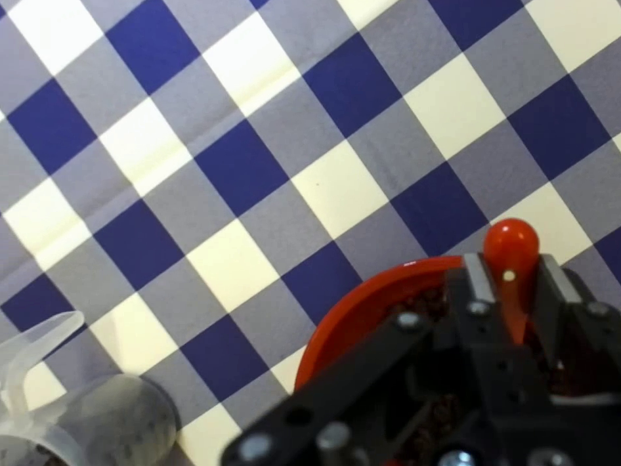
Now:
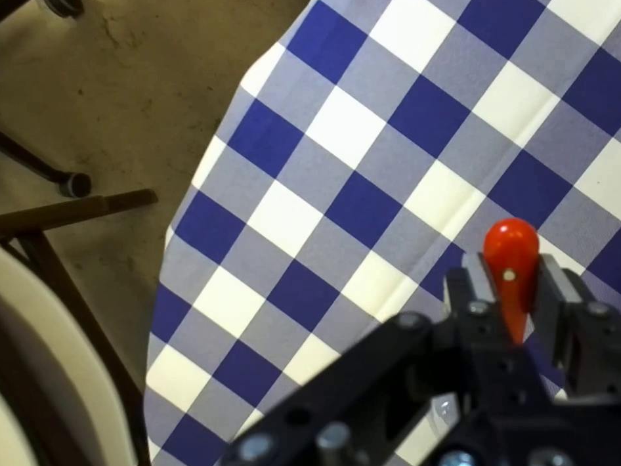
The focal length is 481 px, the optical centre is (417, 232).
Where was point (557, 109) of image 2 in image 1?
[294, 86]
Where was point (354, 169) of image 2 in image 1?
[52, 74]
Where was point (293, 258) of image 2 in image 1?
out of view
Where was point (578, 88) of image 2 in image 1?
[322, 70]
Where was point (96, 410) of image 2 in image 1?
out of view
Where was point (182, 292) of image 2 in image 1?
out of view
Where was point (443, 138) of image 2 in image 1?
[162, 74]
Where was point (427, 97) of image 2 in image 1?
[156, 20]
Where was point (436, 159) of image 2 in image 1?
[148, 96]
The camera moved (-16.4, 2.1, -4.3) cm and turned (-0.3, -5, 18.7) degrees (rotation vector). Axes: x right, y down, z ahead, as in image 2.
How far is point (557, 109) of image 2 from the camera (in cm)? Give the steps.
In image 1: (294, 86)
Lens distortion: small
Corrected for the turn = (294, 86) rotated by (0.3, 5, -18.7) degrees = (297, 126)
Disparity in x = 297 - 557 = -260 px
Pixels from centre = 297 - 417 = -120 px
Depth = (focal length · move right - pixels from centre · move ahead) / disparity = (481 · (-16.4) - (-120) · (-4.3)) / (-260) = (-7888.4 - 516) / (-260) = -8404.4 / (-260) = 32.3 cm
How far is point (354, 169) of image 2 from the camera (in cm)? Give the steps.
In image 1: (52, 74)
Lens distortion: small
Corrected for the turn = (52, 74) rotated by (0.3, 5, -18.7) degrees = (84, 192)
Disparity in x = 84 - 354 = -270 px
Pixels from centre = 84 - 417 = -333 px
Depth = (focal length · move right - pixels from centre · move ahead) / disparity = (481 · (-16.4) - (-333) · (-4.3)) / (-270) = (-7888.4 - 1431.9) / (-270) = -9320.3 / (-270) = 34.5 cm
